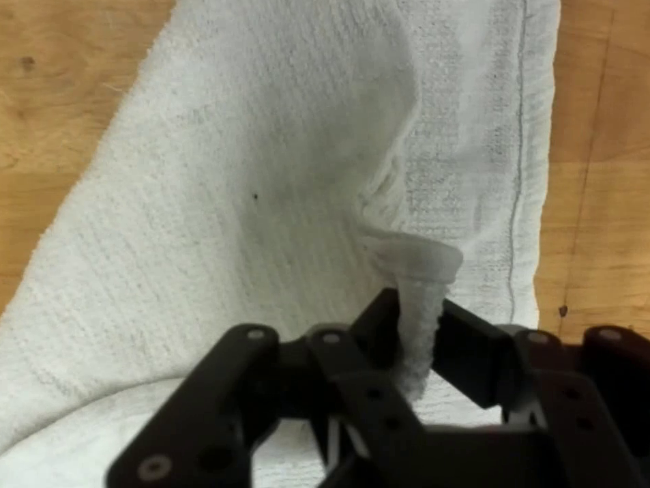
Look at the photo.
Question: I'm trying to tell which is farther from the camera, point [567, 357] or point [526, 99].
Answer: Point [526, 99] is farther.

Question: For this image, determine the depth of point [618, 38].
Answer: It's about 22.2 cm away.

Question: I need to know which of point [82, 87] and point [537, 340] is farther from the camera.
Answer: Point [82, 87] is the farther one.

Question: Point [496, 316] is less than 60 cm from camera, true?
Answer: yes

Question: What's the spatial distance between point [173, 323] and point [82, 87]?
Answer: Around 10.3 cm.

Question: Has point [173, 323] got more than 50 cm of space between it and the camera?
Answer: no

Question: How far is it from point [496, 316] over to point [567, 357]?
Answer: The distance is about 11.1 cm.

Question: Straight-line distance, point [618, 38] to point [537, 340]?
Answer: I'd say 16.9 cm.

